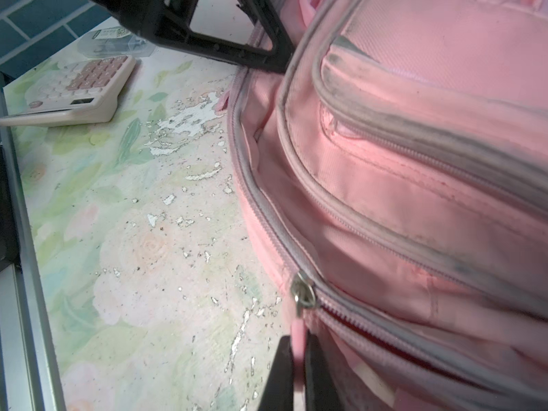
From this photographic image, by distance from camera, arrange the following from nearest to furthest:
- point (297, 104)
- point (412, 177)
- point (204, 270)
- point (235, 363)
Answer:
point (412, 177) < point (297, 104) < point (235, 363) < point (204, 270)

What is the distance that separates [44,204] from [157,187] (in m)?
0.150

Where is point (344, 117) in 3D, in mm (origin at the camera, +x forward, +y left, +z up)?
(115, -36, 41)

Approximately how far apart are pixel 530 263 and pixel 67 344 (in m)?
0.333

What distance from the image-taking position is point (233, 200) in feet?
0.762

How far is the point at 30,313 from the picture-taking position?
242mm

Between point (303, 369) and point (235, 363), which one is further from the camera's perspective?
point (235, 363)

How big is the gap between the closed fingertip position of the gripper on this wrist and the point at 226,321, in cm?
11.2

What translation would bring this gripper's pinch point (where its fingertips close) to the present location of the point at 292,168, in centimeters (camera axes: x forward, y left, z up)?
(3.3, -0.2, 7.2)

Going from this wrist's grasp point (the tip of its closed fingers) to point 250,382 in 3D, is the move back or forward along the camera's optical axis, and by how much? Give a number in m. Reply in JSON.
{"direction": "forward", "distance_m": 0.074}

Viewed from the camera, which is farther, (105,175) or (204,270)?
(105,175)

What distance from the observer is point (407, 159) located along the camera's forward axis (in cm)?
10.3

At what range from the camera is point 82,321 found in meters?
0.224

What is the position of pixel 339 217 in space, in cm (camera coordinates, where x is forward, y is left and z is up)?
(10.9, -3.2, -0.6)

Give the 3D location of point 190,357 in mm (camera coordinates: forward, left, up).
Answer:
(185, 65, -112)

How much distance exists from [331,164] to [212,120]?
20.6cm

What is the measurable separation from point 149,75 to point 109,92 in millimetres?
57

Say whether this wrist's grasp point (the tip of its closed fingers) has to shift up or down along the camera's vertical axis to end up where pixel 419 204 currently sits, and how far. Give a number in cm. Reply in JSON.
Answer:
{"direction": "up", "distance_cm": 5.4}

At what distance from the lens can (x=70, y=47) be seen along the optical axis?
443 mm

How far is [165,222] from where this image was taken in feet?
0.799

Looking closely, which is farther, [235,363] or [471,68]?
[235,363]

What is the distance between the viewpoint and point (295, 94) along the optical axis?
0.425 feet

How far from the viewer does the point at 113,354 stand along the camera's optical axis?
0.667ft

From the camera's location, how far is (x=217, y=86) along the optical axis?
12.04 inches

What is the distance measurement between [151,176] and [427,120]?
26.7cm

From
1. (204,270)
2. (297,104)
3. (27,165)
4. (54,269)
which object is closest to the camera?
(297,104)

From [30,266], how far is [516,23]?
1.439ft
